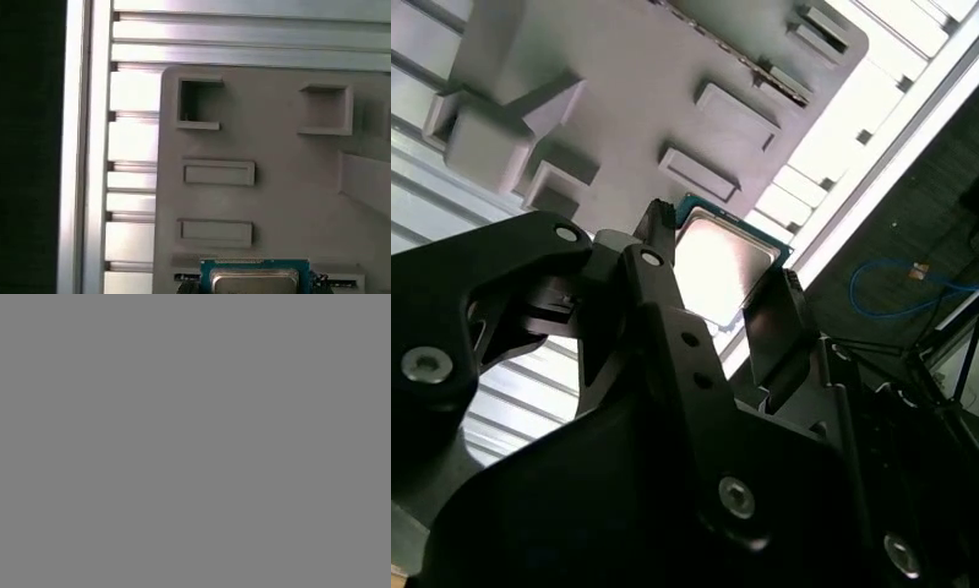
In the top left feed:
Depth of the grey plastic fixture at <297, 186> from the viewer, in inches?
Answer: The depth is 13.8 inches.
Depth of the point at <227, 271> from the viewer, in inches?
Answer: The depth is 6.0 inches.
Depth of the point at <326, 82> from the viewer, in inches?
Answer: The depth is 12.2 inches.
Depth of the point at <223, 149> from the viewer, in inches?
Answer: The depth is 13.8 inches.
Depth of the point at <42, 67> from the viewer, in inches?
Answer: The depth is 48.0 inches.
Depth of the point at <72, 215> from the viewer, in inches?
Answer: The depth is 14.5 inches.
